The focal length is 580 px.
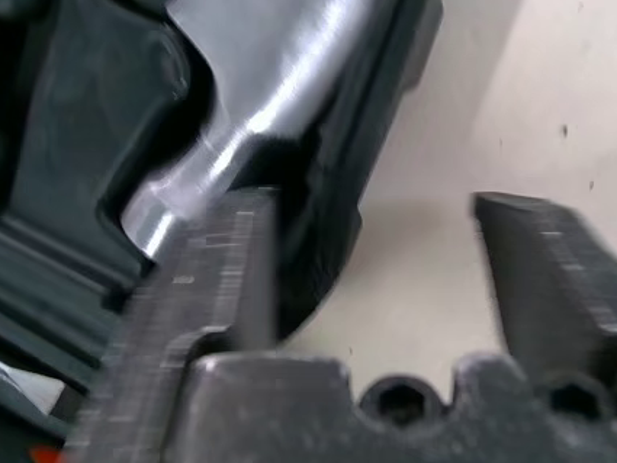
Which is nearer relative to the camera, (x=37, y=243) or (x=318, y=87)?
(x=318, y=87)

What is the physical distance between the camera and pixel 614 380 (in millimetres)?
65

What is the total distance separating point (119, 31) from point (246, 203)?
47 millimetres

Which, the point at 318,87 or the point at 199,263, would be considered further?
the point at 318,87

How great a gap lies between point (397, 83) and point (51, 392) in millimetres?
99

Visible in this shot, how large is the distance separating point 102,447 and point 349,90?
6.9 cm

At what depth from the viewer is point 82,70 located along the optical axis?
0.384 ft

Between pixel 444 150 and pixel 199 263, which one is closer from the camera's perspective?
pixel 199 263

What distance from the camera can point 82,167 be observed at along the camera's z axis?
0.119 metres

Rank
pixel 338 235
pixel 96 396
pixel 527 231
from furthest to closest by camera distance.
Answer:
pixel 338 235
pixel 527 231
pixel 96 396

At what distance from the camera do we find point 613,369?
0.065 metres

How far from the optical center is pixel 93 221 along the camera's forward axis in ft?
0.393

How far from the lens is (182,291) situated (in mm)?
71

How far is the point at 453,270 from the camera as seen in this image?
4.44 inches

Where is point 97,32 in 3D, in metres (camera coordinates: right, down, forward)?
(-0.043, -0.040, 0.115)

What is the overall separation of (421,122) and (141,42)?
2.25 inches

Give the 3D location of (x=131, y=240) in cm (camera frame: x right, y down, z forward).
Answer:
(-3.5, 0.2, 11.6)

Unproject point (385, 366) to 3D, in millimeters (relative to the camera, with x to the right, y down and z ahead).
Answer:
(16, 28, 119)

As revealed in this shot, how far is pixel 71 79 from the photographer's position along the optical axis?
11.8 centimetres

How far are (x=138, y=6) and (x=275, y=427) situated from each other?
9.1 centimetres

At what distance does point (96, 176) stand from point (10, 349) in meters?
0.048

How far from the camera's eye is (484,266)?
0.111 m

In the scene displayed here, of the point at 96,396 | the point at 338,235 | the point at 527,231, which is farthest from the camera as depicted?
the point at 338,235
